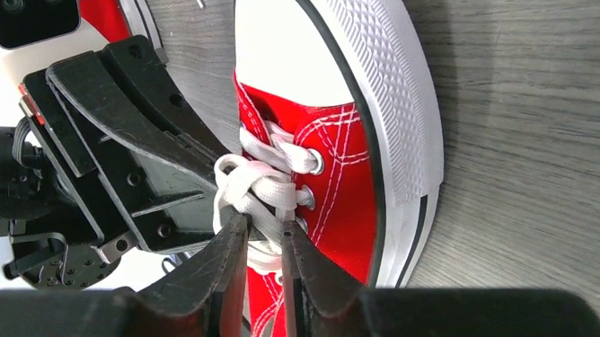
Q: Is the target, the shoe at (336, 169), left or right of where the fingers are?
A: right
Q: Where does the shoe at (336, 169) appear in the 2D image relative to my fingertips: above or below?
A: above
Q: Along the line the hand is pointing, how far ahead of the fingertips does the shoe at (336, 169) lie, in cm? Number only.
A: 0.5
